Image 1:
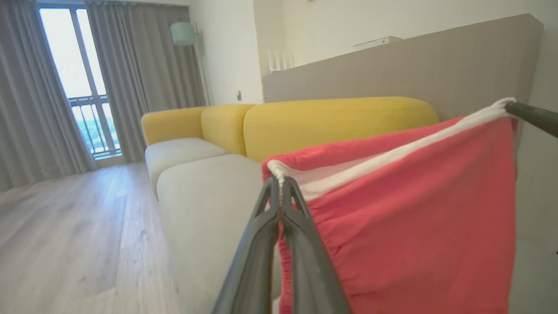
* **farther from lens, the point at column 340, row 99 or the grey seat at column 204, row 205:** the point at column 340, row 99
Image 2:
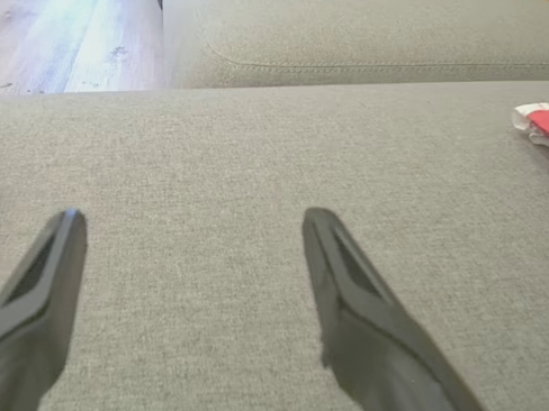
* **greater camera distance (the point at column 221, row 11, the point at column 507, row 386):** the point at column 221, row 11
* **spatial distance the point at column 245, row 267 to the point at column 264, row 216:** 0.04 m
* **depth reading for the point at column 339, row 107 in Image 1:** 0.82 m
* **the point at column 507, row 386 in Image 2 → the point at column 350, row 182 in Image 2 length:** 0.12 m
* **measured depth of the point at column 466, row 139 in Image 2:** 0.35 m
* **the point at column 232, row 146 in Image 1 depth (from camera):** 1.73 m
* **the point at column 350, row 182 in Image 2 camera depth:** 0.29 m
